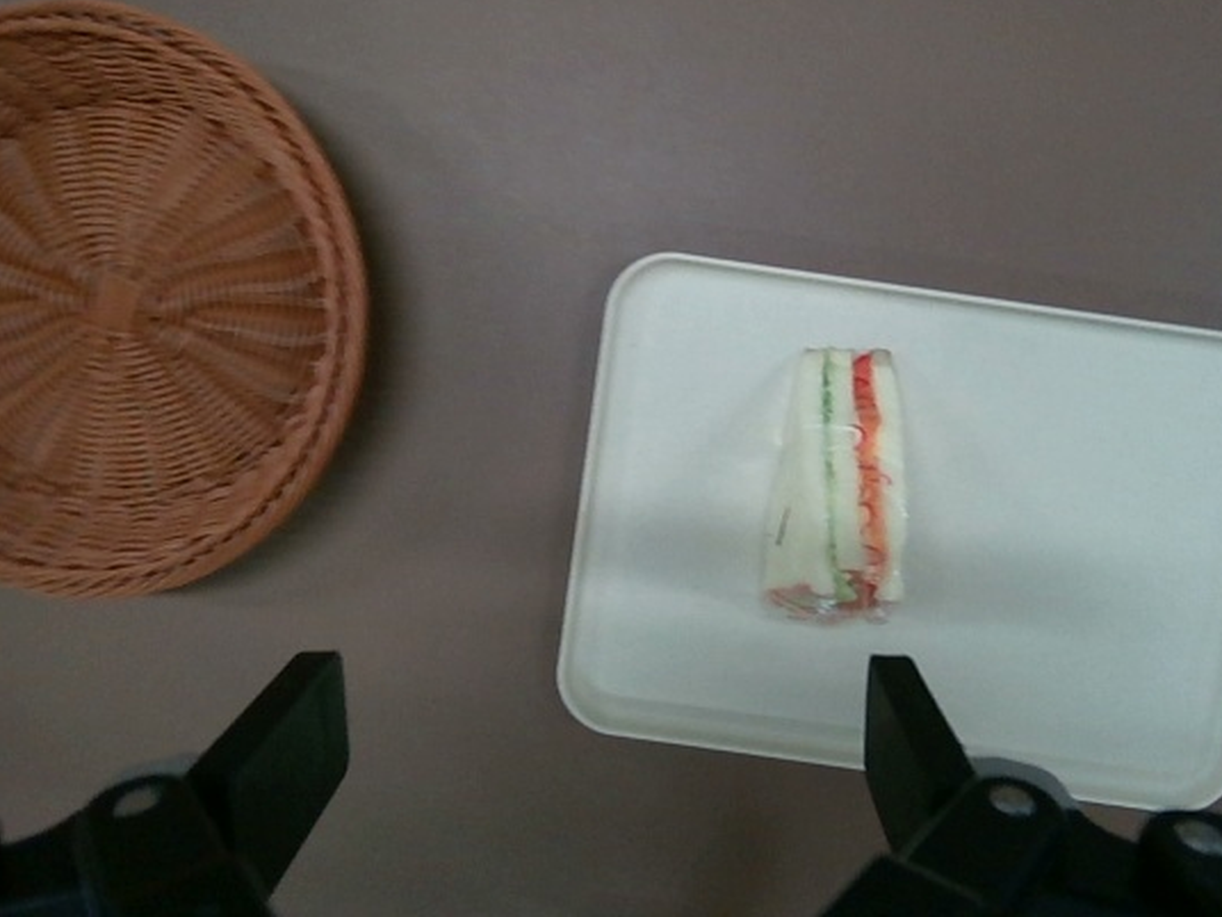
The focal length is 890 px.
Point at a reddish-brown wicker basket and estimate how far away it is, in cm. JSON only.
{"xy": [158, 302], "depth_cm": 46.9}
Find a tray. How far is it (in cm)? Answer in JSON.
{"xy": [1100, 461], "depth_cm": 48.3}
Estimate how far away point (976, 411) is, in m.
0.483
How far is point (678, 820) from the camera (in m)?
0.500
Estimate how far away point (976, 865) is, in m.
0.091
